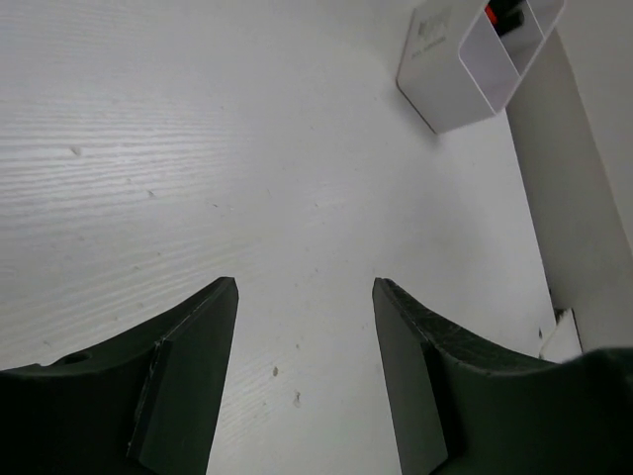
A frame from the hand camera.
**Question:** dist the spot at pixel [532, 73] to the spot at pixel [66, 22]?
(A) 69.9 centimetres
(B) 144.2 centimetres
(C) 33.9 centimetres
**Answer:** (A) 69.9 centimetres

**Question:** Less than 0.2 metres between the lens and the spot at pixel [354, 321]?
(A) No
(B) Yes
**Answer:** (A) No

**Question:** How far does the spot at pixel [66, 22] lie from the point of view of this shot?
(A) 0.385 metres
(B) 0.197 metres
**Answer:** (B) 0.197 metres

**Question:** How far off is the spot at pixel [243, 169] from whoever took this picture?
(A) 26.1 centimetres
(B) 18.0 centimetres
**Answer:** (A) 26.1 centimetres

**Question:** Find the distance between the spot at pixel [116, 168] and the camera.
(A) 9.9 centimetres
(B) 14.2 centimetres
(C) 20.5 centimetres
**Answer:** (C) 20.5 centimetres

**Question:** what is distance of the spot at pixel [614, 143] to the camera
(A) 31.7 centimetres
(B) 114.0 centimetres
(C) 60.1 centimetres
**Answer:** (C) 60.1 centimetres

